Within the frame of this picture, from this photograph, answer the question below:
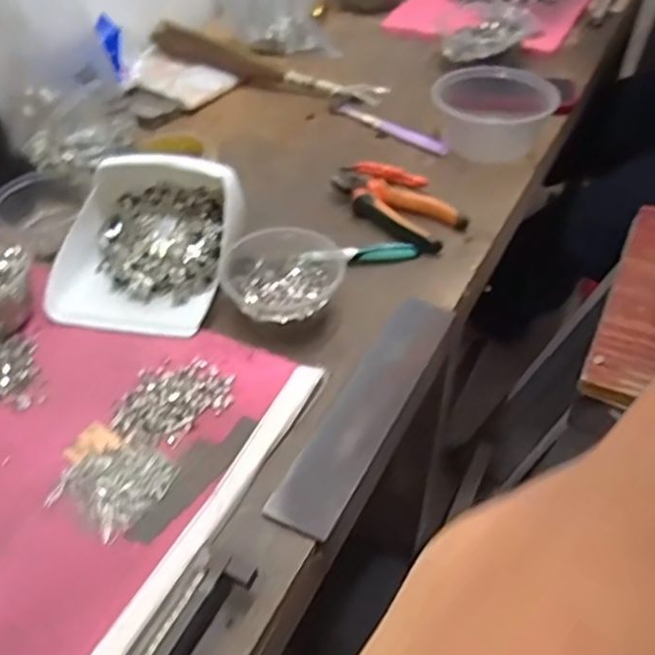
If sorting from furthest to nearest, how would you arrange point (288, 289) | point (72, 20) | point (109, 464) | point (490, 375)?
point (490, 375) > point (72, 20) > point (288, 289) > point (109, 464)

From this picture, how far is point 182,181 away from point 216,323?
17.1 centimetres

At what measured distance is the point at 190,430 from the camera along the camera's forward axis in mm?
485

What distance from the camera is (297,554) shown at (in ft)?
1.409

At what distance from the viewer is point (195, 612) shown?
374 mm

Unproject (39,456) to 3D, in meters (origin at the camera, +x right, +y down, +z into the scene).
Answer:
(-0.213, 0.095, 0.469)

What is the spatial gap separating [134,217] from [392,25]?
625mm

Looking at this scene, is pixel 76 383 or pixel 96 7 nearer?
pixel 76 383

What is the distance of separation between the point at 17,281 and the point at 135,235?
119 mm

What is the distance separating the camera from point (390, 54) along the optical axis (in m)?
1.031

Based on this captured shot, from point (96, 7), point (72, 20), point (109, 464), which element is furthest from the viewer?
point (96, 7)

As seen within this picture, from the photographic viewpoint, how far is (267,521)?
443 millimetres

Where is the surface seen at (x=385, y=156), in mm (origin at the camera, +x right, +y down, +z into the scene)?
(69, -205, 799)

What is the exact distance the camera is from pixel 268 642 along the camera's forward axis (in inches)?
15.67

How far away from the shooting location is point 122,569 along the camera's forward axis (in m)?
0.411

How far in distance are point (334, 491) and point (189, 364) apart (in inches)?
6.28

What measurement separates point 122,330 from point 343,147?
0.403m

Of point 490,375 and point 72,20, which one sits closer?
point 72,20

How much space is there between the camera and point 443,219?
68.7cm

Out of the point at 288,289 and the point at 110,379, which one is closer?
the point at 110,379

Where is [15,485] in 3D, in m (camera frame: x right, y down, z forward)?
(-0.222, 0.112, 0.451)

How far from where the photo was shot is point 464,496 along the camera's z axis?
1.195 m

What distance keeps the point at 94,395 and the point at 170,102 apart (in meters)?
0.496
